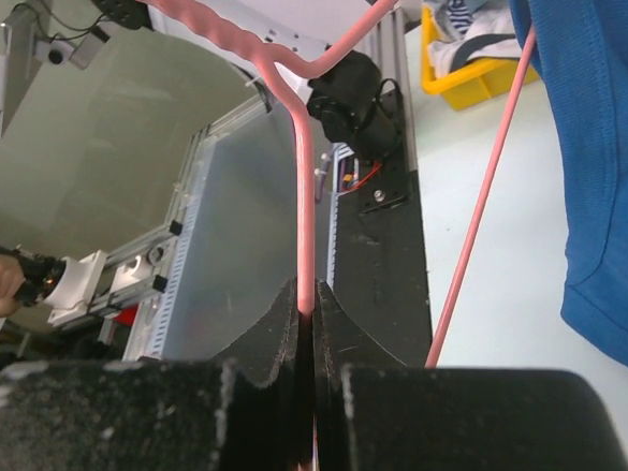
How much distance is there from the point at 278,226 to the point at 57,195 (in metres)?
1.214

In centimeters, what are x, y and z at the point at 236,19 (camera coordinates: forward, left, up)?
(44.9, 8.4, 23.3)

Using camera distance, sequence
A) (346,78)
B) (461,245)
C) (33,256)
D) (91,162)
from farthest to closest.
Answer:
(91,162)
(33,256)
(346,78)
(461,245)

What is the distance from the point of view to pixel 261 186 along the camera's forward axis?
0.732 m

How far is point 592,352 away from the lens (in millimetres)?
316

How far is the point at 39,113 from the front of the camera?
4.160 ft

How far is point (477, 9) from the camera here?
0.503 meters

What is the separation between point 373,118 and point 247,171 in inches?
13.66

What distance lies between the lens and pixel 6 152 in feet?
4.400

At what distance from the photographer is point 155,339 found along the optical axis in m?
0.712

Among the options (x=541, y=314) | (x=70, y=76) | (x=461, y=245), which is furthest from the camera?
(x=70, y=76)

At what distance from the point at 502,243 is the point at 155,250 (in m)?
0.675

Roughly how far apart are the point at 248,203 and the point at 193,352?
262 millimetres

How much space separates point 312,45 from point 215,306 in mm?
399

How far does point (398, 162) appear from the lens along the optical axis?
20.96 inches

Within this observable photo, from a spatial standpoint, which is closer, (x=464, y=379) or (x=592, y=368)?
(x=464, y=379)

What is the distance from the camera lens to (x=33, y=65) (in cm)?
72.1

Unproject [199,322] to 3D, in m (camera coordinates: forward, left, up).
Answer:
(0.656, 0.180, -0.136)

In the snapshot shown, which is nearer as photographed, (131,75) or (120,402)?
(120,402)

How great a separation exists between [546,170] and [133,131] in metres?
1.265

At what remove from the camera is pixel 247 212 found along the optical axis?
0.719m

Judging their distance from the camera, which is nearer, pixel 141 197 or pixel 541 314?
pixel 541 314

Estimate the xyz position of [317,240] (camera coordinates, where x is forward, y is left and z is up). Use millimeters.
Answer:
(567, -4, -7)
